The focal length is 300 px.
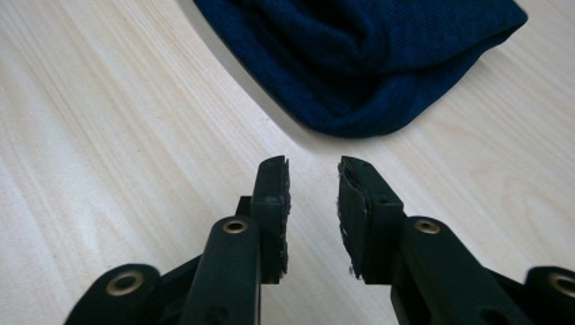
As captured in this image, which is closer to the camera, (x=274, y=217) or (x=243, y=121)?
(x=274, y=217)

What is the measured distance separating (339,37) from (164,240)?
13.7 centimetres

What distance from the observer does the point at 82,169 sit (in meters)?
0.148

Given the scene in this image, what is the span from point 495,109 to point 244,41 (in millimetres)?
176

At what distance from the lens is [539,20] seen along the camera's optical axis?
24.8 cm

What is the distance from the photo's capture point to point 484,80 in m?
0.211

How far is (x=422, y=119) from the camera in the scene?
0.189 metres

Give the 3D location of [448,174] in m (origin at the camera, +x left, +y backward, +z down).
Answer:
(-0.097, -0.176, 0.007)

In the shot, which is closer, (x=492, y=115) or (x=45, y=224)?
(x=45, y=224)

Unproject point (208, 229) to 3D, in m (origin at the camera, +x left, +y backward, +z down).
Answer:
(0.039, -0.145, 0.033)

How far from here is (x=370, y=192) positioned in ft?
0.257

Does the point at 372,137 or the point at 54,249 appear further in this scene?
the point at 372,137

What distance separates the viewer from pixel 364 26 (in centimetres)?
15.6

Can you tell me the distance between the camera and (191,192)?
0.151 m

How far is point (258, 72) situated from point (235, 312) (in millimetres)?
151

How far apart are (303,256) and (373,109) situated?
9.0 cm

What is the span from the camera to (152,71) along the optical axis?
0.176 metres

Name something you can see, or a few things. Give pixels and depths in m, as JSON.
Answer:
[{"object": "garment", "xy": [366, 54], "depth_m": 0.159}]
